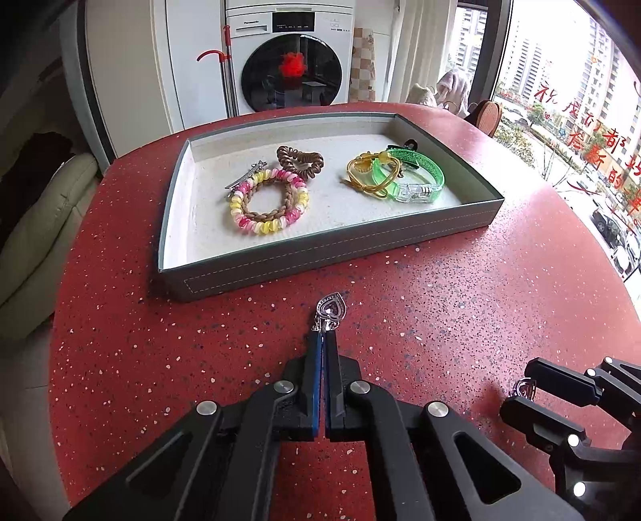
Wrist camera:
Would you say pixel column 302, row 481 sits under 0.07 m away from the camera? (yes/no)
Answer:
No.
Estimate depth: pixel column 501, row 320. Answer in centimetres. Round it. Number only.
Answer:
15
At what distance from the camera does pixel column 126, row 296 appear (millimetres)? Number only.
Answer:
152
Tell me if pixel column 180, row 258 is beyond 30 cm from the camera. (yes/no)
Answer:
No.
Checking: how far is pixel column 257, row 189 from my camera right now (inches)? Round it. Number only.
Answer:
8
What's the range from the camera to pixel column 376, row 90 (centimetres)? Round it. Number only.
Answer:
115
